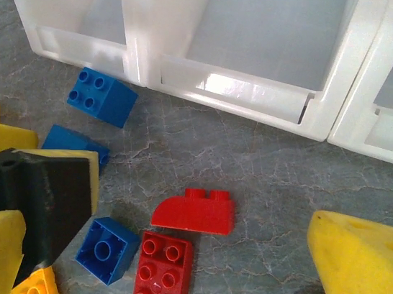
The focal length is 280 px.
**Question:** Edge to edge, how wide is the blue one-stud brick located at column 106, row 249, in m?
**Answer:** about 0.037 m

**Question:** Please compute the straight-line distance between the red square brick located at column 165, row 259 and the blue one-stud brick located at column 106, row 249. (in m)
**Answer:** about 0.045 m

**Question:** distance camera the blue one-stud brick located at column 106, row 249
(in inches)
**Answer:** about 7.8 in

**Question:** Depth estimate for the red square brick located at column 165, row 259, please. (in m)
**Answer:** about 0.180 m

